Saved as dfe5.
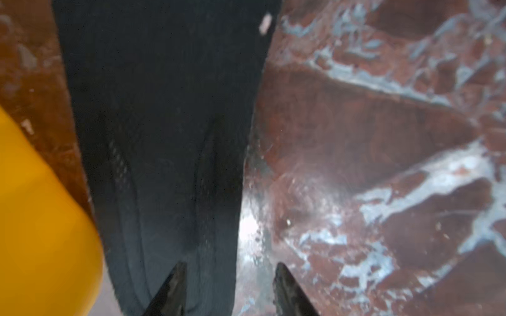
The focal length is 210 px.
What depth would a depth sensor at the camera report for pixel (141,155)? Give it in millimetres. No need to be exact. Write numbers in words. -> eighty-six millimetres
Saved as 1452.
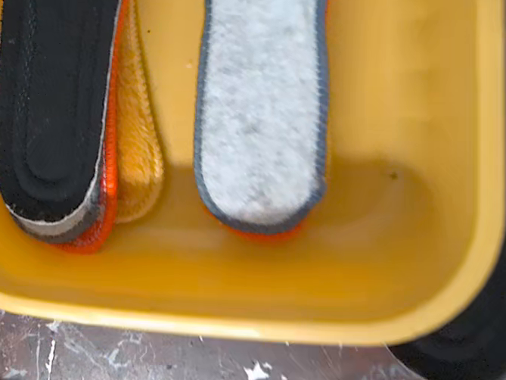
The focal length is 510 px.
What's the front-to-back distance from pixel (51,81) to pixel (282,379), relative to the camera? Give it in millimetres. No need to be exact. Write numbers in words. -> fifty-six millimetres
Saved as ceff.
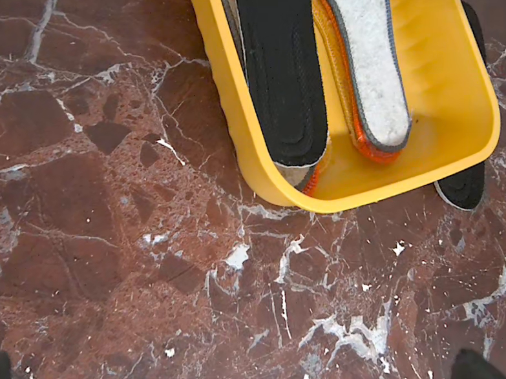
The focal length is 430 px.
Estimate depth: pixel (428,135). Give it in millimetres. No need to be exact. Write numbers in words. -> four hundred twenty-nine millimetres
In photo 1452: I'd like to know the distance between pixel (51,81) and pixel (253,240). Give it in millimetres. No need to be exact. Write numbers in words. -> one hundred thirty-one millimetres
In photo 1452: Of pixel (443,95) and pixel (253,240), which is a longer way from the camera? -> pixel (253,240)
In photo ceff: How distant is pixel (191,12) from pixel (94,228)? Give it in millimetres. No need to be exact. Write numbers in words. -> one hundred eighty-seven millimetres
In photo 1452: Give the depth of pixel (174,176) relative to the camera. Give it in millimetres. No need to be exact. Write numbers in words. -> two hundred eighty-four millimetres
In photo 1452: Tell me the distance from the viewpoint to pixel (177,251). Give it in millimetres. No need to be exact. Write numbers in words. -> two hundred eighty-one millimetres
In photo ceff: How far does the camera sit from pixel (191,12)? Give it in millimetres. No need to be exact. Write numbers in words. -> three hundred fifty-nine millimetres
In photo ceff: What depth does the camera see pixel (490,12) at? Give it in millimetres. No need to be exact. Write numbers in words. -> five hundred thirty-five millimetres
